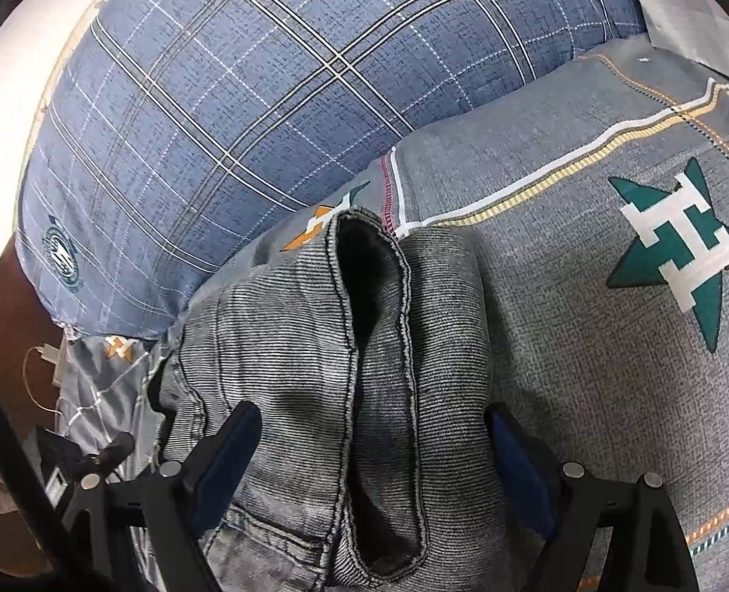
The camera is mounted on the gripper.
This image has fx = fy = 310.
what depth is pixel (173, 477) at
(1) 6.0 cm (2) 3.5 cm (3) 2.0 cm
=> 1
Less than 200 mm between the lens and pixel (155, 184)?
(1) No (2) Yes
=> 1
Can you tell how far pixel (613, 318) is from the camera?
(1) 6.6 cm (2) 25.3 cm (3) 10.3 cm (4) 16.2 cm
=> 3
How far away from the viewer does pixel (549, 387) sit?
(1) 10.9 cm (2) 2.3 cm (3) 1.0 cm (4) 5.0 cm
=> 1
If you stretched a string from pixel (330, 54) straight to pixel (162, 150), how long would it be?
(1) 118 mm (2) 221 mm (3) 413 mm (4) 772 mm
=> 2
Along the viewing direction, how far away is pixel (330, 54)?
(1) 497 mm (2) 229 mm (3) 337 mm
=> 2
